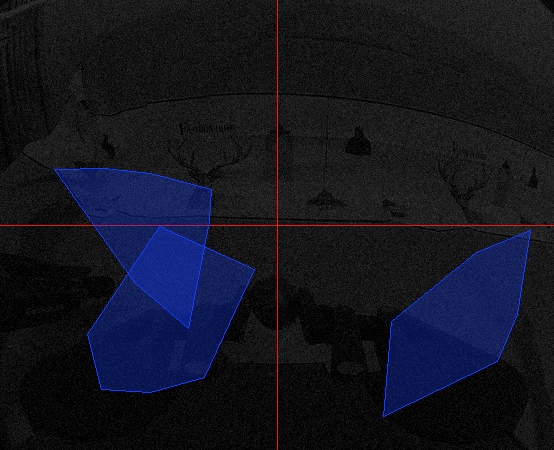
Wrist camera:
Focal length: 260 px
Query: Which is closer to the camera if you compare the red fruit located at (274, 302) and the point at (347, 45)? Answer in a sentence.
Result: Measured from the camera, the closer of the red fruit located at (274, 302) and the point at (347, 45) is the red fruit located at (274, 302).
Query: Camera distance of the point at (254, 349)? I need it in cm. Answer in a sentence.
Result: The estimated depth of the point at (254, 349) from the camera is 28.1 cm.
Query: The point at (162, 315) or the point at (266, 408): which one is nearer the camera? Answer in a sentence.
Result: Looking at the point at (162, 315) and the point at (266, 408), what sits nearer the lens is the point at (266, 408).
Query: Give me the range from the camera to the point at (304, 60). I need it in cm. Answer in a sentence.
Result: Seen from the camera, the point at (304, 60) lies at a depth of 44.8 cm.
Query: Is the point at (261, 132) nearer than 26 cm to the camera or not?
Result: nope
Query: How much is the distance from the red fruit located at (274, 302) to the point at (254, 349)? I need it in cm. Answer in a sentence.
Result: The 3D distance between the red fruit located at (274, 302) and the point at (254, 349) comes to 18.0 cm.
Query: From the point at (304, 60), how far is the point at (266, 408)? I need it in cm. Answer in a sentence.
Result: In the real scene, the point at (304, 60) and the point at (266, 408) are separated by 56.3 cm, point to point.
